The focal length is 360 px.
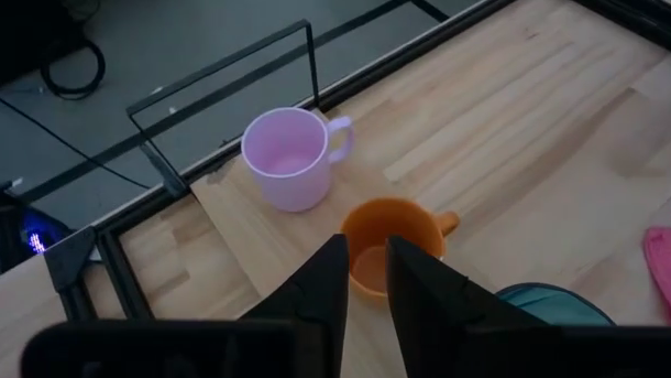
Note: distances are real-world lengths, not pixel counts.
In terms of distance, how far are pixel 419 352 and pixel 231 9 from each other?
8.291 feet

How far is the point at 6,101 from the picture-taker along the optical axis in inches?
74.16

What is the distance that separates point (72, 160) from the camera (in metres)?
1.682

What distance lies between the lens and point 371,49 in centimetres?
201.7

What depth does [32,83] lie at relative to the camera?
76.44 inches

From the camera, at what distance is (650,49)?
57.9 centimetres

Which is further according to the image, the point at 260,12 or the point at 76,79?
the point at 260,12

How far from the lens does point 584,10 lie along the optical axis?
63.4cm

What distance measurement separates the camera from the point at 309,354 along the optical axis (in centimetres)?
4.4

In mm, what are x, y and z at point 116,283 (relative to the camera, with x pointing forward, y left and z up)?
(402, 251, -108)

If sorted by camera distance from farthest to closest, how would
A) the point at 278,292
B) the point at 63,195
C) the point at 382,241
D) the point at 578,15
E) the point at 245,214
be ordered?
the point at 63,195
the point at 578,15
the point at 245,214
the point at 382,241
the point at 278,292

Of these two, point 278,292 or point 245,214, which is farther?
point 245,214

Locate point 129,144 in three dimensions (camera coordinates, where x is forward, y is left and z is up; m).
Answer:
(1.715, 0.999, 0.213)

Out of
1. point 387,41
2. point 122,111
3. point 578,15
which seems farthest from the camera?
point 387,41

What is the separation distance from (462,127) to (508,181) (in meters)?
0.102

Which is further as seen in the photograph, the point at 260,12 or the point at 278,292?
the point at 260,12

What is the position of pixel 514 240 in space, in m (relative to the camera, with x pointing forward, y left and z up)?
(0.430, -0.217, -0.063)

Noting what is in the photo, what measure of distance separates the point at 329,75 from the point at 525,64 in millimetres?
1450

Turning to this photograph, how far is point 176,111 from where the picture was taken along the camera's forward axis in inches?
70.33

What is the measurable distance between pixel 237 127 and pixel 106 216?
1358mm

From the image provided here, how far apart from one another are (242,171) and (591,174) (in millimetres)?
456

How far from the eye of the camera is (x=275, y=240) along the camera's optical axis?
15.60 inches

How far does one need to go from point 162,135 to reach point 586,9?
5.593ft
